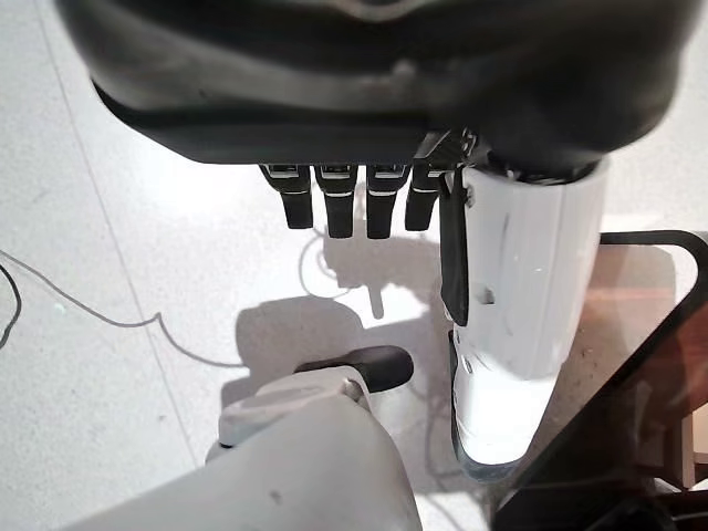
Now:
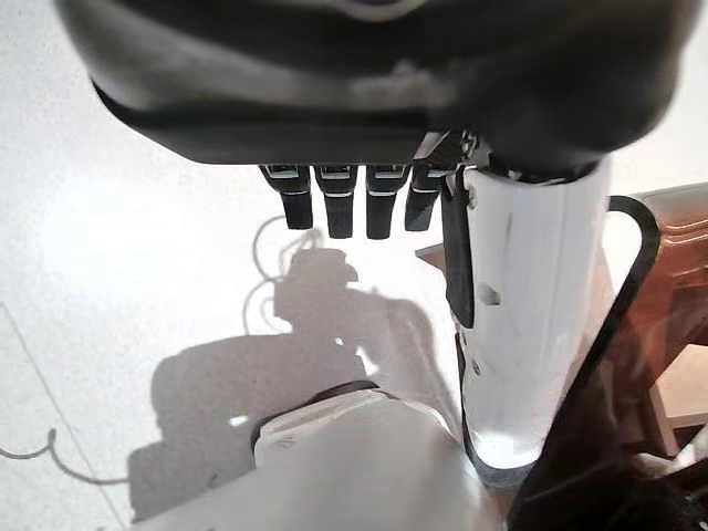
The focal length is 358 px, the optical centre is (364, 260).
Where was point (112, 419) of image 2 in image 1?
[182, 334]
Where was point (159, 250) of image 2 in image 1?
[237, 198]
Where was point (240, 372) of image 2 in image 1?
[290, 317]
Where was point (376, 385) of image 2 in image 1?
[406, 352]
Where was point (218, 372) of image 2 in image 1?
[272, 313]
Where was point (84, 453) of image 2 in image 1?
[158, 355]
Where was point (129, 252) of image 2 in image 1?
[213, 196]
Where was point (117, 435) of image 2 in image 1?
[185, 347]
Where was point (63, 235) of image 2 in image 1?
[161, 171]
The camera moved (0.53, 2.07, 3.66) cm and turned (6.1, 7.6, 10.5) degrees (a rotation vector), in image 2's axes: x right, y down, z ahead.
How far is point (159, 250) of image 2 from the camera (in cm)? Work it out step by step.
In image 1: (237, 198)
Lens distortion: small
Corrected for the turn = (237, 198) rotated by (-6.1, -7.6, -10.5) degrees = (176, 264)
Parallax in x = 176 − 159 = 17 px
Pixels from centre = 176 − 364 = -188 px
Depth = (focal length × move right − pixels from centre × move ahead) ÷ parallax = (358 × 0.53 − (-188) × 3.66) ÷ 17 = (189.74 − (-688.08)) ÷ 17 = 877.82 ÷ 17 = 51.6 cm
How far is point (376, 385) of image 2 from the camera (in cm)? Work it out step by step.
In image 1: (406, 352)
Lens distortion: small
Corrected for the turn = (406, 352) rotated by (-6.1, -7.6, -10.5) degrees = (379, 387)
Parallax in x = 379 − 376 = 3 px, too small to triangulate
Depth ≈ 53.3 cm
